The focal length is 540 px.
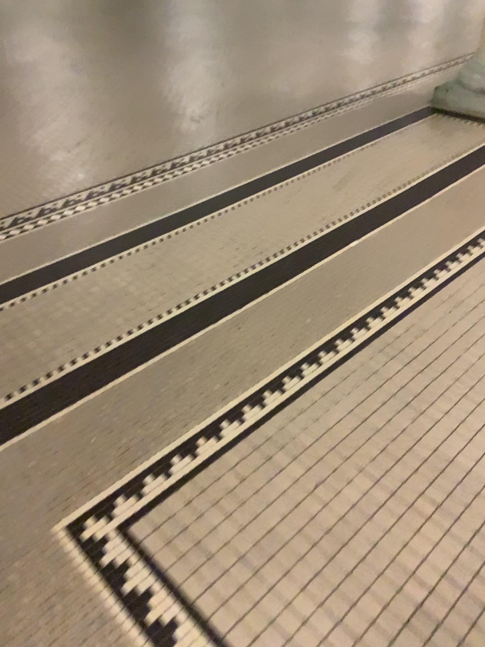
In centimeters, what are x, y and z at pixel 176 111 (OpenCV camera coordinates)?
(-44, -140, 367)

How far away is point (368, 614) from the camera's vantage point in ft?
3.35

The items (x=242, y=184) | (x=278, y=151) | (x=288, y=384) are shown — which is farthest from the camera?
(x=278, y=151)

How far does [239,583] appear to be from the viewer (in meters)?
1.08

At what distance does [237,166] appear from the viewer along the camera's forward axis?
2.83 meters

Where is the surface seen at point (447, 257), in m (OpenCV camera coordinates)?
(0.78, -0.22, 2.03)

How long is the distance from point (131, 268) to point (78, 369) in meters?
0.56

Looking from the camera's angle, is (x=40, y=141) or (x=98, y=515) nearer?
(x=98, y=515)

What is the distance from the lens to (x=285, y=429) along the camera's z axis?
139 cm

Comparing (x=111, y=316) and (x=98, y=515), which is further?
(x=111, y=316)

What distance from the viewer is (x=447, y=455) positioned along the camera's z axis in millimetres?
1313

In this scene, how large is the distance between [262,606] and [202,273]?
1.22m

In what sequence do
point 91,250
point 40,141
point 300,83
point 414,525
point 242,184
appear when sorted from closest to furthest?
1. point 414,525
2. point 91,250
3. point 242,184
4. point 40,141
5. point 300,83

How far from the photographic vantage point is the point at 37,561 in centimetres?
113

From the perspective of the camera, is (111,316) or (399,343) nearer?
(399,343)

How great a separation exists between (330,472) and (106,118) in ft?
10.0

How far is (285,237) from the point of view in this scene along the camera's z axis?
2205 millimetres

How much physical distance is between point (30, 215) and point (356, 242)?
1.46 metres

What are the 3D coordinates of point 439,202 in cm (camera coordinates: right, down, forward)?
(90, -52, 243)

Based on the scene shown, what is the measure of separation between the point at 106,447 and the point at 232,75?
146 inches

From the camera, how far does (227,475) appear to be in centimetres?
128

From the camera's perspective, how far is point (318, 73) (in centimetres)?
426

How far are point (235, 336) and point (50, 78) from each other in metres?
3.77
